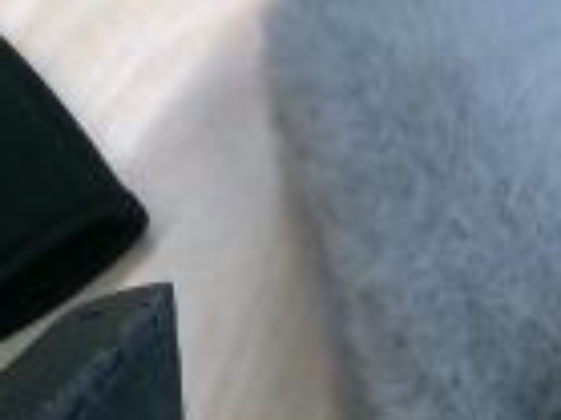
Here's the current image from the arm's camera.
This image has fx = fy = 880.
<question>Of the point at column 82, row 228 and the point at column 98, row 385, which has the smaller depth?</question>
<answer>the point at column 98, row 385</answer>
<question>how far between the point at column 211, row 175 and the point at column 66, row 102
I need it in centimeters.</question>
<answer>approximately 3.3 centimeters</answer>
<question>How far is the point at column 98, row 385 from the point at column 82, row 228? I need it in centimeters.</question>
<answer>approximately 8.0 centimeters</answer>
